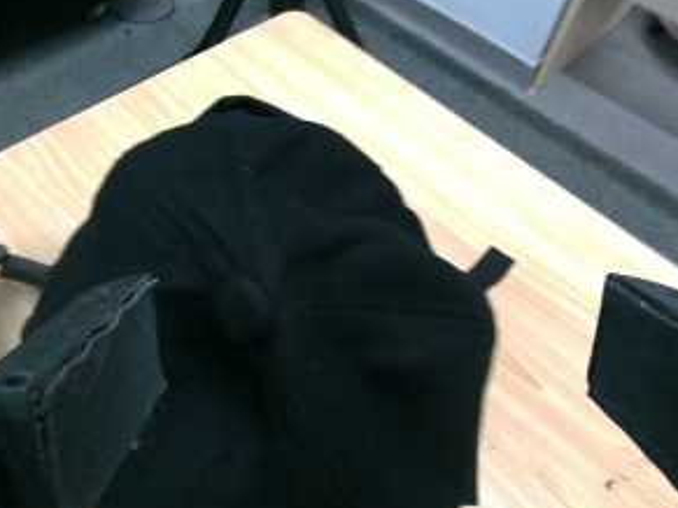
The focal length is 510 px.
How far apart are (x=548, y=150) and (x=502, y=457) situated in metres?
1.21

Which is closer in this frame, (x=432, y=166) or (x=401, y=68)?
(x=432, y=166)

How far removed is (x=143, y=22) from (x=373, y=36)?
738mm

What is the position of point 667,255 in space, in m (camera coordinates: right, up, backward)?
(0.793, -0.003, -1.225)

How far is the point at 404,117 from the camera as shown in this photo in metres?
0.54

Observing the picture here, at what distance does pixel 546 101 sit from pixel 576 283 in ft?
4.01

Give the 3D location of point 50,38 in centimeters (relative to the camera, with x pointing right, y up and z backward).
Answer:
(-88.2, 65.8, -153.5)

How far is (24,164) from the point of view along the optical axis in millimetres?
468

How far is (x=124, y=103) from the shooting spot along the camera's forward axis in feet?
1.71

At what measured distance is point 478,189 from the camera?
1.607 feet

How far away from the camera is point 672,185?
1.34 m

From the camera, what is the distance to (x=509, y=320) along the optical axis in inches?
16.30

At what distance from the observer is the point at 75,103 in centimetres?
139.6

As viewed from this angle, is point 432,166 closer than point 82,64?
Yes

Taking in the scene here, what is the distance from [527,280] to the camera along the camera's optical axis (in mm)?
436

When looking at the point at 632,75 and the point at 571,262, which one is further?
the point at 632,75

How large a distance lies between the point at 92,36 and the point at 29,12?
213 millimetres

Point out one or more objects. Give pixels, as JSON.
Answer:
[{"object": "cap", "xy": [306, 369]}]
